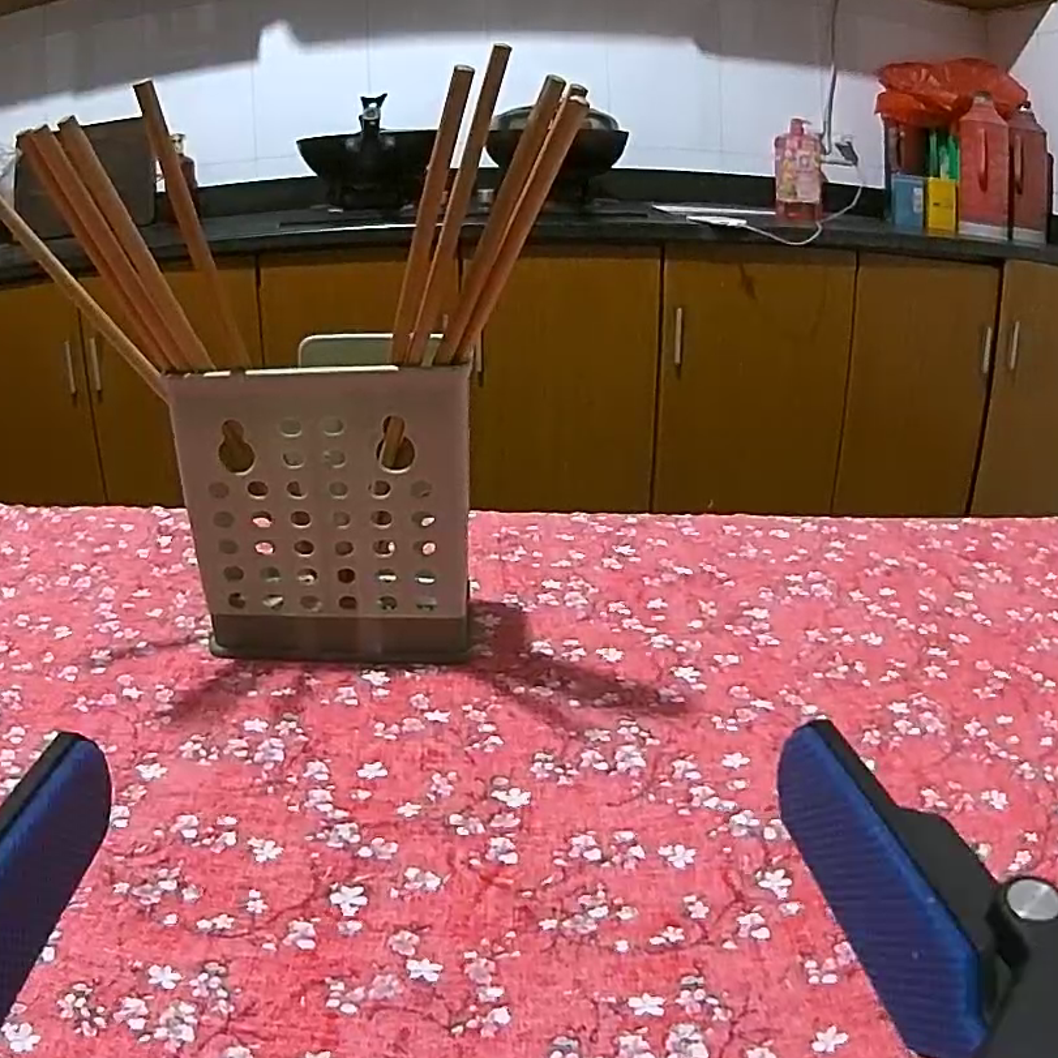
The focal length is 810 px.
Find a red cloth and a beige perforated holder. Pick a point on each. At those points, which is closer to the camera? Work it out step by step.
Red cloth: pixel (472, 977), depth ≈ 21.9 cm
Beige perforated holder: pixel (328, 542), depth ≈ 36.4 cm
Comparison: 21.9 < 36.4
Answer: red cloth
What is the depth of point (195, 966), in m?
0.219
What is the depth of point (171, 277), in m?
1.464
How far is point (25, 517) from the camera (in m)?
0.548
